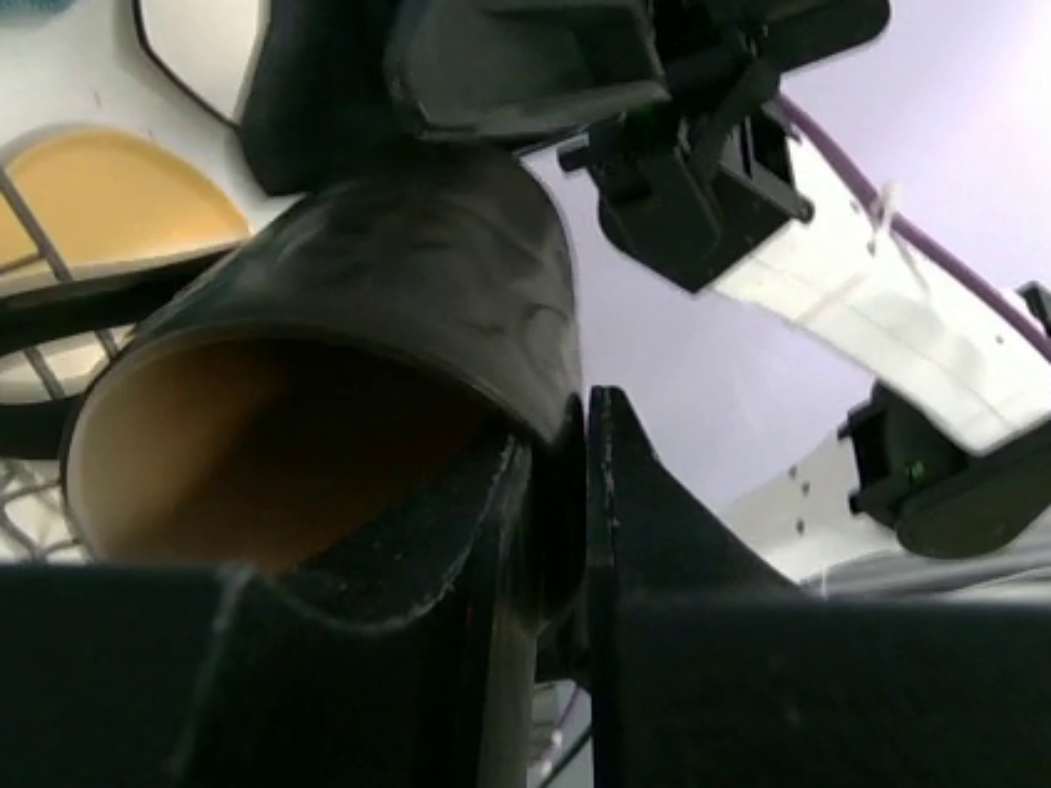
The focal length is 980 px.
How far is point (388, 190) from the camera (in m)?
0.15
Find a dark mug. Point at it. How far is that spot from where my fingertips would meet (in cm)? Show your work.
Where the fingertips would meet: pixel (568, 403), depth ~ 14.9 cm
Dark mug: pixel (309, 369), depth ~ 17.2 cm
Forward = object depth - fingertip depth = 17.2 - 14.9 = 2.3 cm
Right of the fingertips ~ -4.7 cm
Down from the fingertips ~ -0.3 cm
Distance = sqrt(forward**2 + right**2 + down**2) = sqrt(2.3**2 + (-4.7)**2 + (-0.3)**2) = 5.2 cm
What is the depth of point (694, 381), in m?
0.93
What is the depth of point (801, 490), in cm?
55.2
